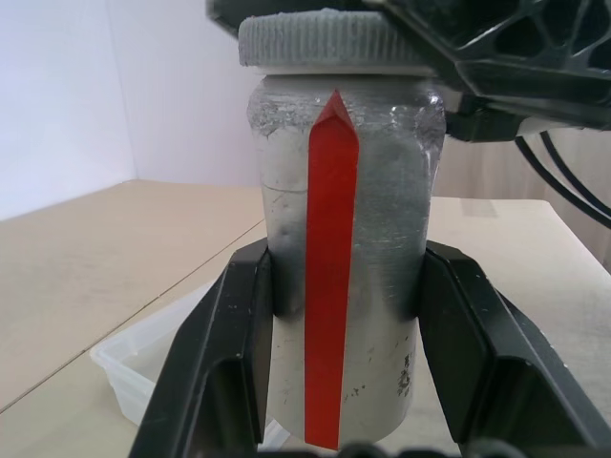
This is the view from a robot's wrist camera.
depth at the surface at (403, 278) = 3.2 in.
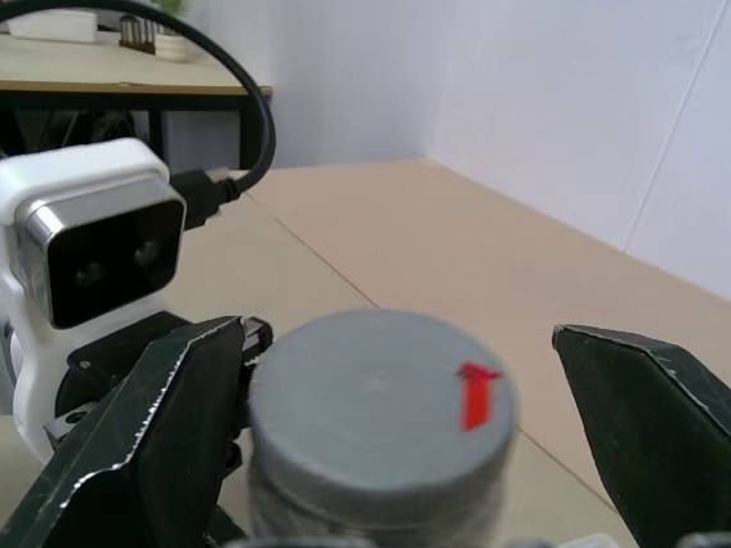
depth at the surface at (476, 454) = 3.0 in.
